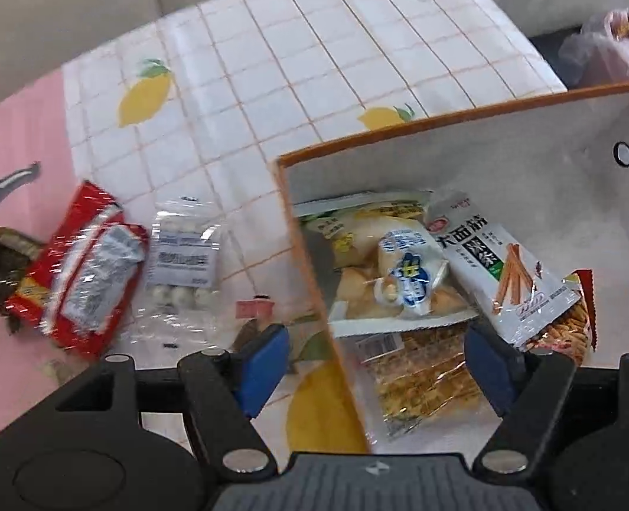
1. What's the z-distance of the yellow snack bag at 375,247 from the camera in m?
Roughly 0.271 m from the viewpoint.
2. What's the z-distance of the spot at 529,458 from the camera in m?
Roughly 0.058 m from the viewpoint.
3. What's the z-distance of the spot at 517,406 from the camera in m?
Roughly 0.073 m from the viewpoint.
